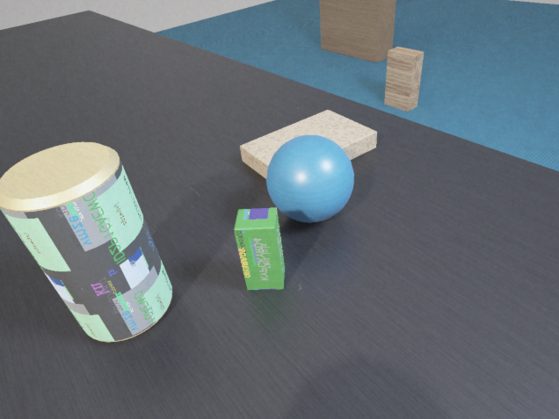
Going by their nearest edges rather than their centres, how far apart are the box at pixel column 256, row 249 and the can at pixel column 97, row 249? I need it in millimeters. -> 56 millimetres
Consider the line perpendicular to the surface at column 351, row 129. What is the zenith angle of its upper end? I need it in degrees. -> 0°
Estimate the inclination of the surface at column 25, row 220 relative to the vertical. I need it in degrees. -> 0°
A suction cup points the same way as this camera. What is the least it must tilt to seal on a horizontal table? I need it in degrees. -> 52°
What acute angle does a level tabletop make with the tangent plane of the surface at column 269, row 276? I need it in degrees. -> 90°
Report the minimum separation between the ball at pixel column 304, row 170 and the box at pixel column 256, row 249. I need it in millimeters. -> 34 millimetres
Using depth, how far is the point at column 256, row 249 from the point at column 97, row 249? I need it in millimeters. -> 98 millimetres
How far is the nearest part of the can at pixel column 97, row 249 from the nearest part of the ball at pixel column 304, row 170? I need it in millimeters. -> 100 millimetres
